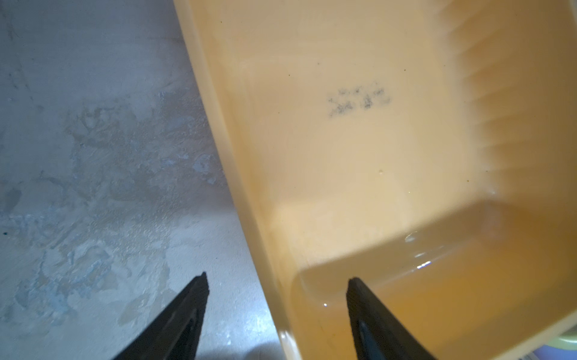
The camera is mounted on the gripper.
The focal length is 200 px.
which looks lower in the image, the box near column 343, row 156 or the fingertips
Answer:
The fingertips
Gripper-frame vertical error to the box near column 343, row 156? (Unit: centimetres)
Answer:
Up: 2.1 cm
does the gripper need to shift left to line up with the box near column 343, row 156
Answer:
No
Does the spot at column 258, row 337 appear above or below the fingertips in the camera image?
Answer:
Below
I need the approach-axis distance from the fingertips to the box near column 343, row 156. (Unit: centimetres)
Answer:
10.3 cm
